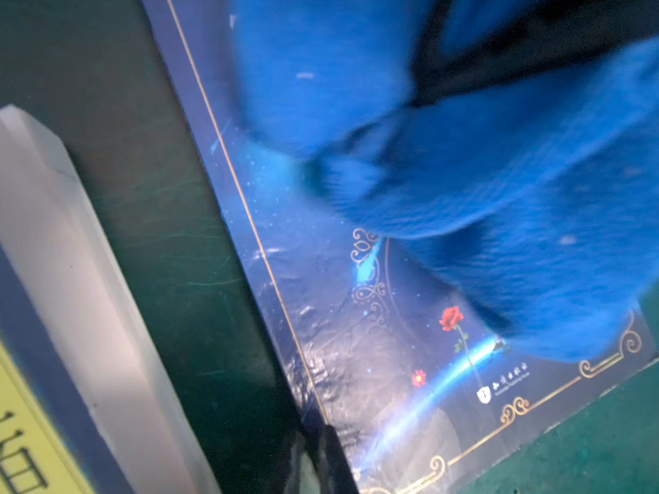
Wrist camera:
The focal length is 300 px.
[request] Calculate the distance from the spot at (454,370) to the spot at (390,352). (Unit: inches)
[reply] 1.0 inches
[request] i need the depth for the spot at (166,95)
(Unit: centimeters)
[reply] 9.0 centimeters
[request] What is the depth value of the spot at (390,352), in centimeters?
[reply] 10.4 centimeters
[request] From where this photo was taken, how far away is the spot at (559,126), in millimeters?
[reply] 61 millimeters
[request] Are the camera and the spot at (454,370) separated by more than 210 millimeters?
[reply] No
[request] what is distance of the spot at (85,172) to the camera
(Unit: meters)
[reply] 0.084 meters
